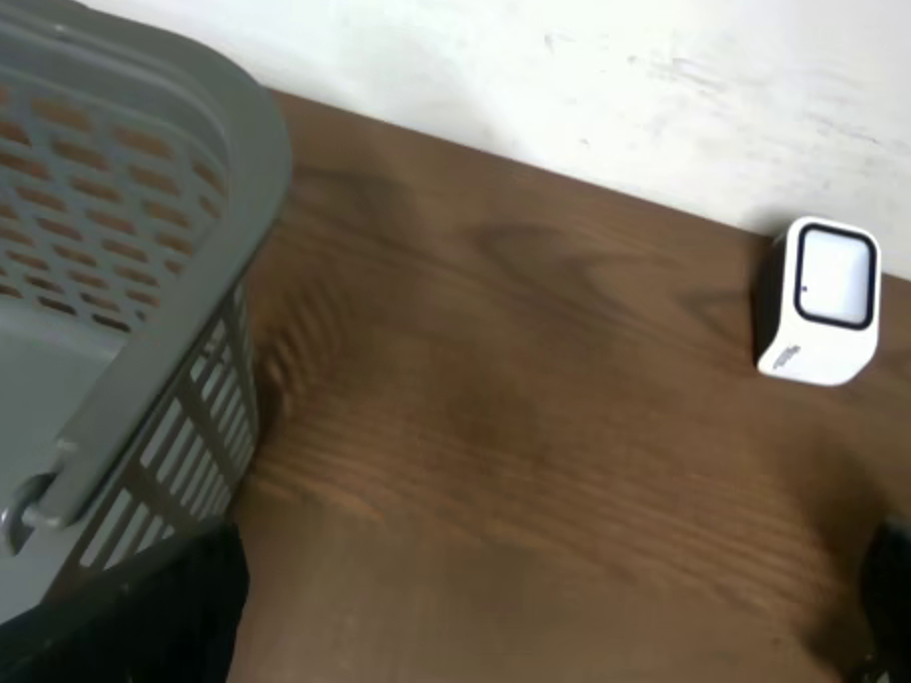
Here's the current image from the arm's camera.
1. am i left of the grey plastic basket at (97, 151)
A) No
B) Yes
A
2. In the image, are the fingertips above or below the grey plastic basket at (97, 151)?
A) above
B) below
B
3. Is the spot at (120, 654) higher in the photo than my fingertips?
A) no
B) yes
A
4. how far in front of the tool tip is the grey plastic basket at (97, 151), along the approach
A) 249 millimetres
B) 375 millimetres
A
